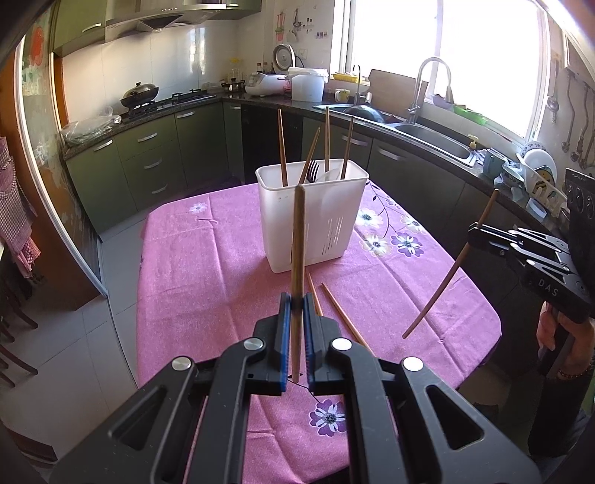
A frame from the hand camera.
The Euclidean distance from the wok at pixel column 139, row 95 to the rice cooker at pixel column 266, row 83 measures 935mm.
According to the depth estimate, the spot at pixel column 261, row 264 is 376mm from the camera.
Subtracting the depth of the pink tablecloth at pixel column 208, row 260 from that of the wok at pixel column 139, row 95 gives 713mm.
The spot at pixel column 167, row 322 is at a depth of 284mm.
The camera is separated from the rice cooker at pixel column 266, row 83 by 1230mm.
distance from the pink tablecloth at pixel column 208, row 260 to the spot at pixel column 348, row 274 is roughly 239mm
